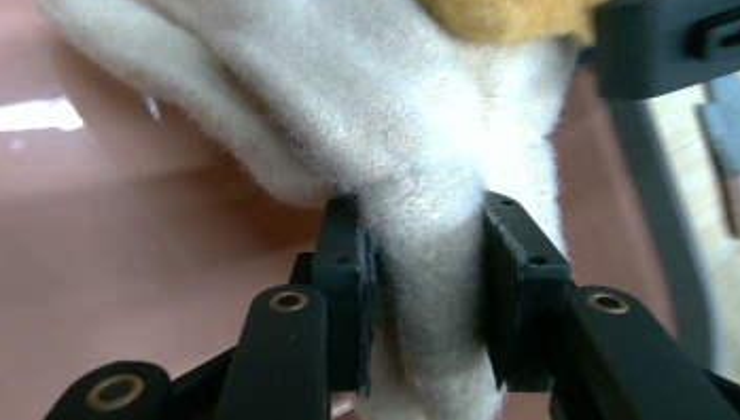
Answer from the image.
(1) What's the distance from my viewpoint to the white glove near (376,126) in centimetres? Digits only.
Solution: 8.6
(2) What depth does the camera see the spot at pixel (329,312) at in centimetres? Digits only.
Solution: 7.5
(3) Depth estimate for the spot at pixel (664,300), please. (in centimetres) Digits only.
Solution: 14.7
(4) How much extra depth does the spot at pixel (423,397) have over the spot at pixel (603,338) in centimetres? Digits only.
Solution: 3.2
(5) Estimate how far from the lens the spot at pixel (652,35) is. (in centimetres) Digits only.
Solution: 10.1
